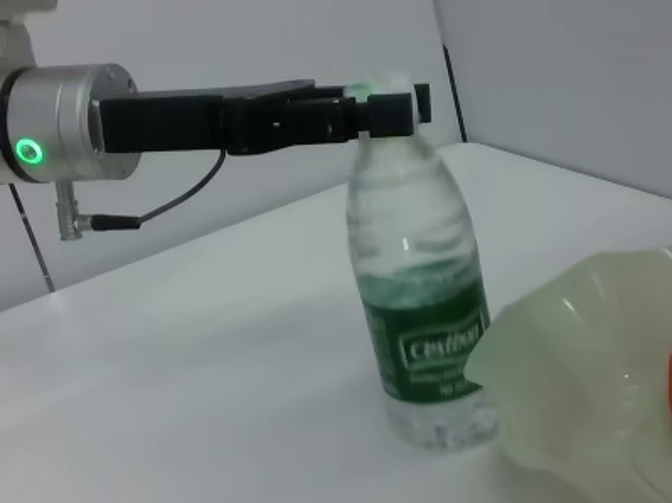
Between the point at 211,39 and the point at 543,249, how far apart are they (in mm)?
347

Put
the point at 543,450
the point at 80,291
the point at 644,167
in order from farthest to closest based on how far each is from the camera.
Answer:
1. the point at 80,291
2. the point at 644,167
3. the point at 543,450

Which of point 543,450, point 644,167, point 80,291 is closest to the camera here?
point 543,450

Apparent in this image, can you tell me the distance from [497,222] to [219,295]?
0.708ft

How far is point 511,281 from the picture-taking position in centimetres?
66.6

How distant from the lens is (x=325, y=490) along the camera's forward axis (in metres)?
0.500

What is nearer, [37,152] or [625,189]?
[37,152]

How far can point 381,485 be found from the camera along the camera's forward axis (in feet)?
1.613

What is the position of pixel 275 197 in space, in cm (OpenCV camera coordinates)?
(-5.5, -4.9, 92.8)

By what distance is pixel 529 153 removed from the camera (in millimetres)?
886

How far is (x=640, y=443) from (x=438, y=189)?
0.147 meters

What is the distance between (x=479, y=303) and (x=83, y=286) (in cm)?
45.8

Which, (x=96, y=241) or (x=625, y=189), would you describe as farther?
(x=96, y=241)

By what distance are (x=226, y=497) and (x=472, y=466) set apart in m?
0.124

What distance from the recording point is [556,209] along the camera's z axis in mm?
762

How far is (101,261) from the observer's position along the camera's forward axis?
34.81 inches

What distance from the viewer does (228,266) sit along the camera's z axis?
2.686ft

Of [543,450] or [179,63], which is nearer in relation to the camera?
[543,450]

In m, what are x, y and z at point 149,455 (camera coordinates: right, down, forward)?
(-0.104, 0.113, 0.573)

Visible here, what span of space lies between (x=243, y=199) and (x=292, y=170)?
5.2 centimetres

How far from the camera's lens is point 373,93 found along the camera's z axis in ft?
1.494

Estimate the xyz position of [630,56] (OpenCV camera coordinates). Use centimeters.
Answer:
(20.4, -13.5, 70.3)

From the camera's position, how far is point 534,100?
842 mm
